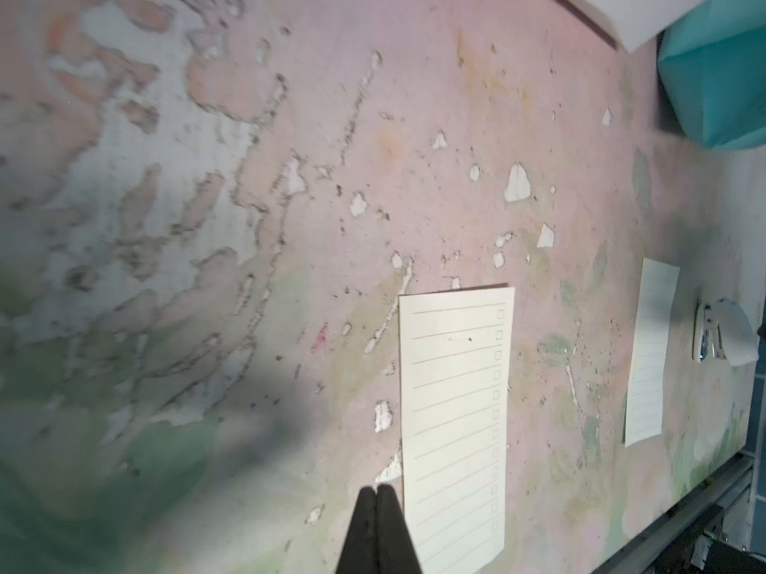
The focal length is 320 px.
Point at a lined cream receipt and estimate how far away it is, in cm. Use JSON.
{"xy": [659, 273], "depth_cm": 26.3}
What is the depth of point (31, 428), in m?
0.075
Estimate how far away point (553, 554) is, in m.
0.213
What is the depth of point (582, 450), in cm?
22.1
